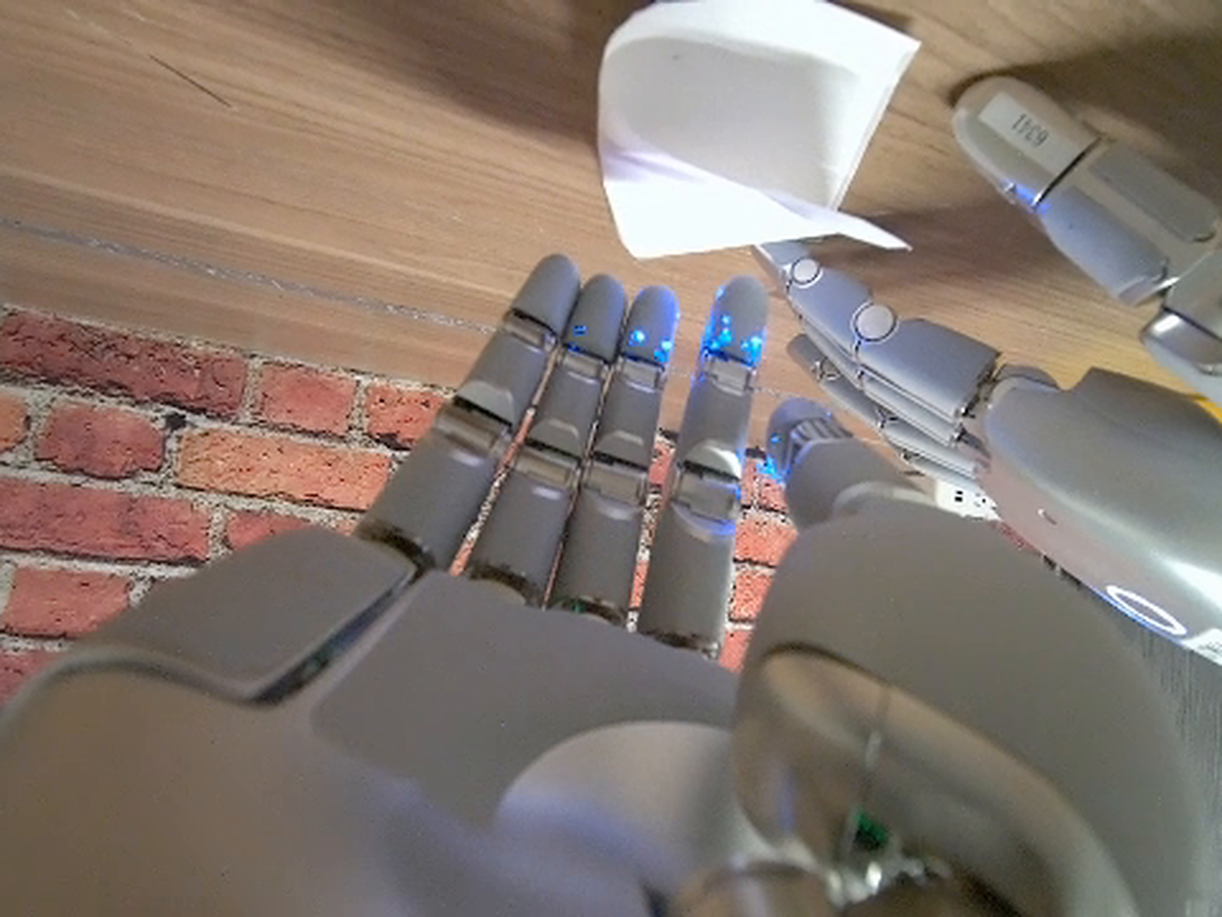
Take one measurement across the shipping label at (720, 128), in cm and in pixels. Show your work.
Actual size ≈ 7.6 cm
Opposite edges: (599, 128), (874, 128)
Size in pixels = 874 − 599 = 275 px
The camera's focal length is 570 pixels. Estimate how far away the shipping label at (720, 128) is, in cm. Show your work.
Depth = focal length × actual size ÷ size in pixels = 570 × 7.6 ÷ 275 = 15.8 cm
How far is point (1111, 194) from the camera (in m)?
0.124
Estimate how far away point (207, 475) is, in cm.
54.3
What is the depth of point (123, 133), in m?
0.202
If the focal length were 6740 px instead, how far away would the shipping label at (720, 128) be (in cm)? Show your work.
Depth = focal length × actual size ÷ size in pixels = 6740 × 7.6 ÷ 275 = 186.3 cm
